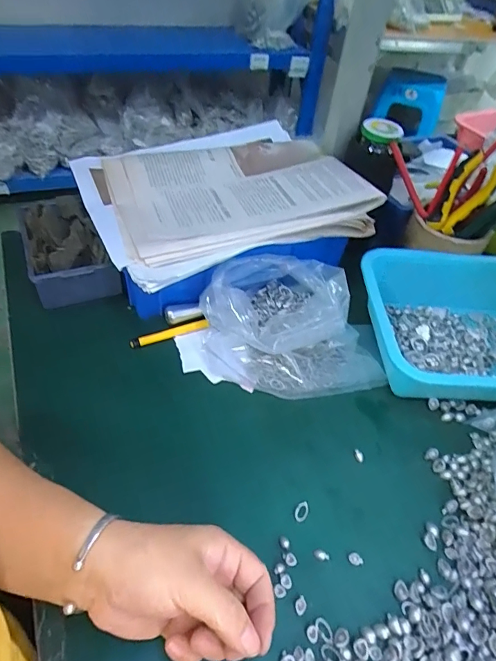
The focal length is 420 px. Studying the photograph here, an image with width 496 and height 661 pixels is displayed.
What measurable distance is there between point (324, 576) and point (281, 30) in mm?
1549

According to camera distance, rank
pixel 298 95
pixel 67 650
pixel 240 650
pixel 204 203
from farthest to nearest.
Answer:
pixel 298 95 → pixel 204 203 → pixel 67 650 → pixel 240 650

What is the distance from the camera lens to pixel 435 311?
1.729 feet

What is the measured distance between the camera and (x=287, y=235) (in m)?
0.451

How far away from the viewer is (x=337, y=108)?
0.504 metres

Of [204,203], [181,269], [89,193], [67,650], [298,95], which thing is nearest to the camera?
[67,650]

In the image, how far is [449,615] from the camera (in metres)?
0.317

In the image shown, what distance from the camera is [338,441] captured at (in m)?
0.411

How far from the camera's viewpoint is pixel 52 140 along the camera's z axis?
2.262 metres

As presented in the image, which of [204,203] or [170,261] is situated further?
[204,203]

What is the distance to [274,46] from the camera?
4.687ft

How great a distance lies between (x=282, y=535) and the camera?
1.141ft

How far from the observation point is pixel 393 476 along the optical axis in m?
0.396

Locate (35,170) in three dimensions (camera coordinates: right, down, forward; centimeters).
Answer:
(-113.7, -85.9, 227.3)

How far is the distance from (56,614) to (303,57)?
5.654 feet

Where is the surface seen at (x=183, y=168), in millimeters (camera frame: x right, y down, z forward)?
(-78, -197, 516)

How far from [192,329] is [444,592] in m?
0.337

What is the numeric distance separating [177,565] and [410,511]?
0.228 m

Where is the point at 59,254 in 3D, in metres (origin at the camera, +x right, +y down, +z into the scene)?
(-0.216, -0.087, 0.488)

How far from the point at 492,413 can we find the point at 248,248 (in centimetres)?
29.9

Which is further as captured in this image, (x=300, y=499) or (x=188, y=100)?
(x=188, y=100)

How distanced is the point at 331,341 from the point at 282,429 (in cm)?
10.9

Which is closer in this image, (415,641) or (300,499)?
(415,641)
